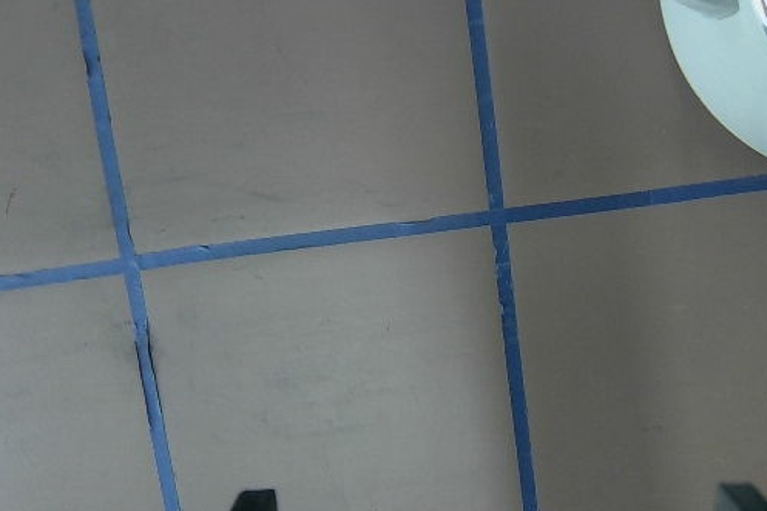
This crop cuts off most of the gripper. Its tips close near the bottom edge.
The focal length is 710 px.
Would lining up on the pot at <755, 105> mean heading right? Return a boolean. true
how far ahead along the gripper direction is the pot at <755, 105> Roughly 8.2 in.
